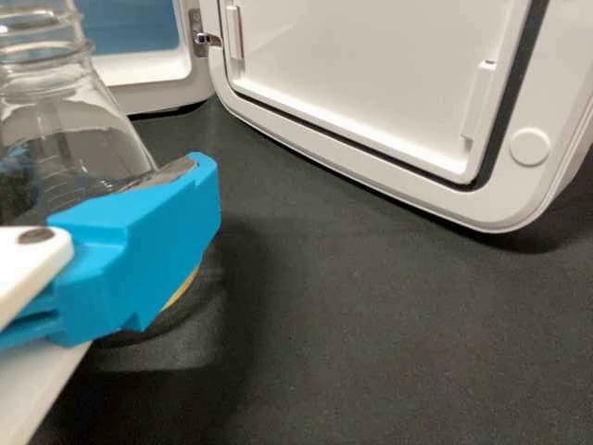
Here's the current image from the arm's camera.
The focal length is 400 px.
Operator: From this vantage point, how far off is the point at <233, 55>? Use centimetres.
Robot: About 29.1 cm.
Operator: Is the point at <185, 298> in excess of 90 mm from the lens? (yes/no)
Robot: Yes.
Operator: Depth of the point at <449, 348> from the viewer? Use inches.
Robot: Roughly 6.4 in.
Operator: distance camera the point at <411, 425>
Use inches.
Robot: It's roughly 5.6 in from the lens.
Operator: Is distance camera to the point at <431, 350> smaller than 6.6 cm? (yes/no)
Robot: No.
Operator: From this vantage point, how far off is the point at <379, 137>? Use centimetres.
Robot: 22.3 cm or so.
